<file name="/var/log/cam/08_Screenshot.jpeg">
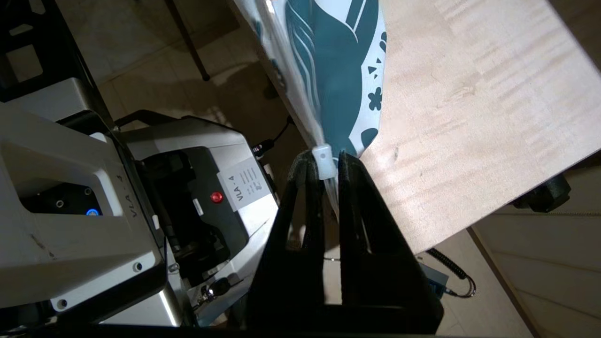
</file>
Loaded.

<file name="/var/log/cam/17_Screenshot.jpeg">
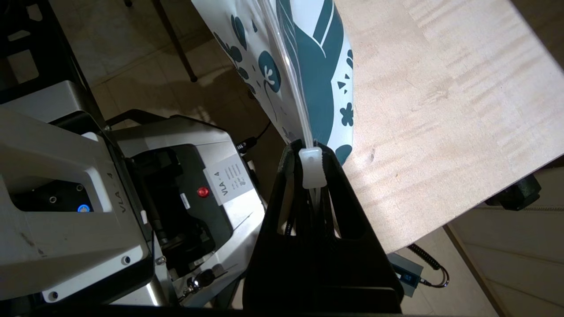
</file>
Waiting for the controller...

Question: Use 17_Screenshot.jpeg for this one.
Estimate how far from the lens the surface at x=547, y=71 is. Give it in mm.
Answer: 227 mm

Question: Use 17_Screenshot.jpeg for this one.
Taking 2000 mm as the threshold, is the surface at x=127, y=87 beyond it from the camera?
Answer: no

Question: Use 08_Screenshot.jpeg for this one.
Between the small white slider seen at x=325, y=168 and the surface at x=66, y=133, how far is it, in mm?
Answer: 333 mm

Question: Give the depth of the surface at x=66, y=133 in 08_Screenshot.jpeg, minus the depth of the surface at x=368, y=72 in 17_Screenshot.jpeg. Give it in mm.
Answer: 93 mm

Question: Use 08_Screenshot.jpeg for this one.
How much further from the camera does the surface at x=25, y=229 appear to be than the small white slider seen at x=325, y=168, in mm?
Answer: 95 mm

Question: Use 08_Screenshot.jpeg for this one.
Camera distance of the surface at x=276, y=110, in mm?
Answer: 1022 mm

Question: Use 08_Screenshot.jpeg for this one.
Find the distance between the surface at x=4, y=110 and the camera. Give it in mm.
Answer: 247 mm

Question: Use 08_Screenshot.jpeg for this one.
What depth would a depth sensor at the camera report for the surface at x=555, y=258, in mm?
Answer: 670 mm

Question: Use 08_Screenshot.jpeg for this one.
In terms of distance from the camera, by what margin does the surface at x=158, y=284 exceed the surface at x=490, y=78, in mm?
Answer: 153 mm

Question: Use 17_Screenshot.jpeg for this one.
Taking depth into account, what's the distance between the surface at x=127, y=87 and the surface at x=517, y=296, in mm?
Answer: 1406 mm

